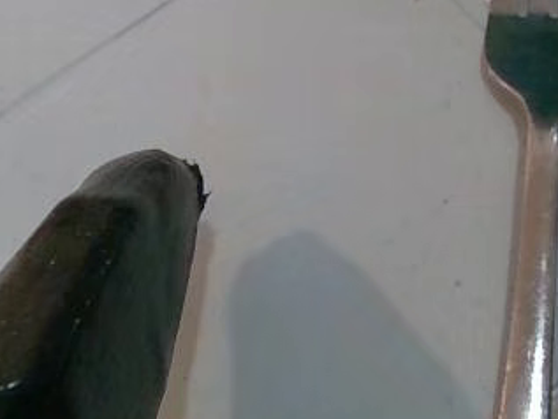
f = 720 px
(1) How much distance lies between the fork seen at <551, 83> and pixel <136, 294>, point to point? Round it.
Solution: Roughly 7 centimetres.
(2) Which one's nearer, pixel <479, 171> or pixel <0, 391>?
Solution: Pixel <0, 391> is the nearer one.
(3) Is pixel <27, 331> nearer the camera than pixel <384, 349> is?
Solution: Yes
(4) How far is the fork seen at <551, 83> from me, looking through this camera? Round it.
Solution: Its depth is about 11 centimetres.
